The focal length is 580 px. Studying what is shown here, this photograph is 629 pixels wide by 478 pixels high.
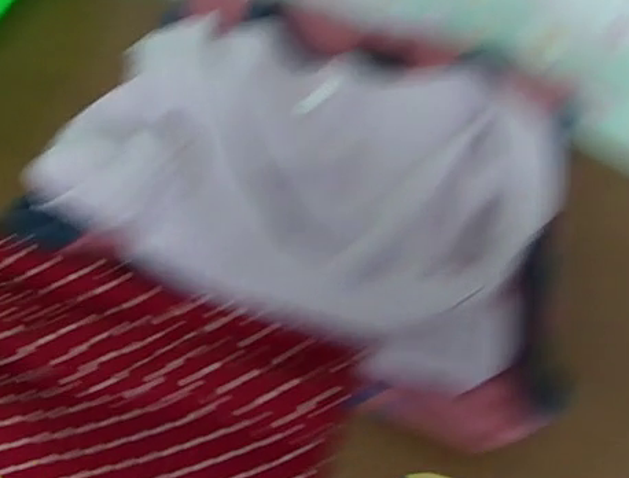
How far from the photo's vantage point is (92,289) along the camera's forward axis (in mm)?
294

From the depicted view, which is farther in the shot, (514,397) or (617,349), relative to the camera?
(617,349)

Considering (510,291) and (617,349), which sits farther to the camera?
(617,349)

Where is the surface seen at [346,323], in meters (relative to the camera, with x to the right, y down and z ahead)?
(0.015, 0.038, 0.261)

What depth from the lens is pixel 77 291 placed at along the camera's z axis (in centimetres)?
29.4

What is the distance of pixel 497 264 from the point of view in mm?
265

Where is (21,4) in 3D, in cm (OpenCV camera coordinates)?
(-23.1, -18.9, 39.4)

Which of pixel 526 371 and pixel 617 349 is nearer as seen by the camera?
pixel 526 371

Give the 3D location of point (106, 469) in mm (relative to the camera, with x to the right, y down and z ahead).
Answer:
(-100, 118, 261)

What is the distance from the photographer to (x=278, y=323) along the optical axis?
28.9cm

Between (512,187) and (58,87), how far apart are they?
29.9 centimetres

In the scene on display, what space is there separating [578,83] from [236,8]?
26.2 centimetres

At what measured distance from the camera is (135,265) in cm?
29.6

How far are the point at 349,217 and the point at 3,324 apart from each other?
19.7cm

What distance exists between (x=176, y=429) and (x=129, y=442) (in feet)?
0.082

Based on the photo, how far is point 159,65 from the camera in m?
0.307

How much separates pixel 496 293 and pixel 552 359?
0.087 m

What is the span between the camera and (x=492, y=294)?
0.262 metres

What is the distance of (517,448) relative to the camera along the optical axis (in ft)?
0.952

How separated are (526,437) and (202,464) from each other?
177mm

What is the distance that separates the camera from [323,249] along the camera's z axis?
278 millimetres
